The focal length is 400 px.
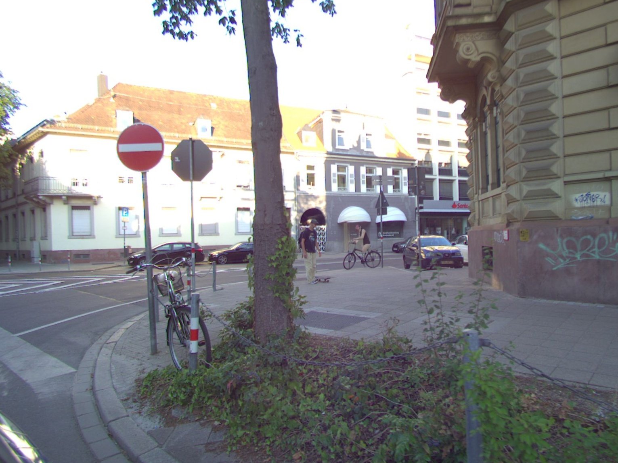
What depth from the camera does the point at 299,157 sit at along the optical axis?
33.6 metres

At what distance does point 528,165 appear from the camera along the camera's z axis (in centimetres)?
667

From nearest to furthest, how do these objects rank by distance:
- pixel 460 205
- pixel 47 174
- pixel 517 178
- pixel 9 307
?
pixel 517 178 < pixel 9 307 < pixel 47 174 < pixel 460 205

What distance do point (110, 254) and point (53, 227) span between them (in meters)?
3.63

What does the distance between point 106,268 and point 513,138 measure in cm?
2425

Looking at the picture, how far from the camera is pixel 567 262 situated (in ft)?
20.6

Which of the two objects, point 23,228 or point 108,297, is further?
point 23,228

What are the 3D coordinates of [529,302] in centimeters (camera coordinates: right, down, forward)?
(354, 111, 627)

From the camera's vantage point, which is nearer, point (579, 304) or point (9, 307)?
point (579, 304)

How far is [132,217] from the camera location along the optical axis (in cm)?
2855

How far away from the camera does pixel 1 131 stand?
86.3 ft

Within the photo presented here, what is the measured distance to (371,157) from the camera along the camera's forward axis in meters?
36.0

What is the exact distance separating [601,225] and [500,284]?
2.36 m

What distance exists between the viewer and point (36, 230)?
2875 cm

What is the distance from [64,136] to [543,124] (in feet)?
93.8

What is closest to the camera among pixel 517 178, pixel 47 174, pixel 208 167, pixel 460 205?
pixel 517 178

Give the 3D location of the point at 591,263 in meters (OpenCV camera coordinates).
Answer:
(4.38, 0.48, 6.03)

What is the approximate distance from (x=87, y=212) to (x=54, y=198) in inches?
79.2

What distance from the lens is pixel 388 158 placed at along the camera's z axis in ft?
120

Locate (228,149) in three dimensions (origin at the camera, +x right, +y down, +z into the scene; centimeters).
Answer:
(-612, -613, 3121)

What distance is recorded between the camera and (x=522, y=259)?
22.0 ft

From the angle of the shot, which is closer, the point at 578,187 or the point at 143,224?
the point at 578,187

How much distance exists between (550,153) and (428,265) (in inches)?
341
